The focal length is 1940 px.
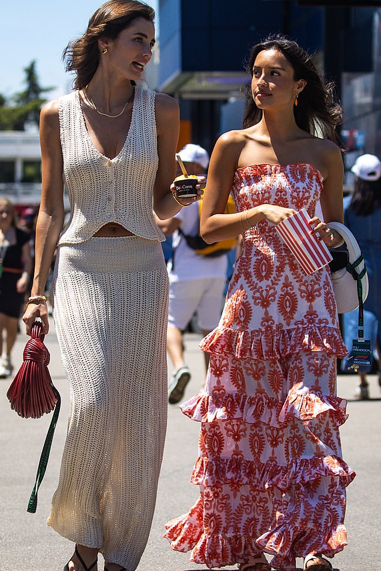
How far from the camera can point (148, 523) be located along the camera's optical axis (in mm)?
7458

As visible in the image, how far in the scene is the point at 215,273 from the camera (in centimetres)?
1635

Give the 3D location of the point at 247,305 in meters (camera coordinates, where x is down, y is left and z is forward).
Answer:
(0.08, -0.23, 7.88)

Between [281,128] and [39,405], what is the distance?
158 cm

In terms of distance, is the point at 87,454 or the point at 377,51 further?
the point at 377,51

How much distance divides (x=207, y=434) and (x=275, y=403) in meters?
0.32

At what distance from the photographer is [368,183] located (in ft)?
54.6

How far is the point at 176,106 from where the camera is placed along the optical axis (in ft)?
25.8

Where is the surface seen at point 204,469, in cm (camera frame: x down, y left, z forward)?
(75, -6, 787)

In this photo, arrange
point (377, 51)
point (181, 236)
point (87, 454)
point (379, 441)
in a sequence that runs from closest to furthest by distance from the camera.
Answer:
point (87, 454), point (379, 441), point (181, 236), point (377, 51)

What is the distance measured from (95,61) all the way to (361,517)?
10.0 feet

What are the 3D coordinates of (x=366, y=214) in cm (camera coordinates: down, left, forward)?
(-61, -152, 1672)

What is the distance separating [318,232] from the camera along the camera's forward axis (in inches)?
299

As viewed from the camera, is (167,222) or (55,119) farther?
(167,222)

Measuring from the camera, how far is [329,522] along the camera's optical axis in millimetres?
7315

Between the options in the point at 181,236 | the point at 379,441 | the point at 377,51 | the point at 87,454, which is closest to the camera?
the point at 87,454

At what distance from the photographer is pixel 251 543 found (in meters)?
7.77

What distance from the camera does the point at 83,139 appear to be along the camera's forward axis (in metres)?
7.57

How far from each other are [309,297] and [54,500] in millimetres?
1310

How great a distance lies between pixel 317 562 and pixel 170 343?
8.84 meters

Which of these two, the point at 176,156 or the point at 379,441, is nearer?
the point at 176,156

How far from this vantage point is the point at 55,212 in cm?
763

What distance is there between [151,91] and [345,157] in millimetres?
23887
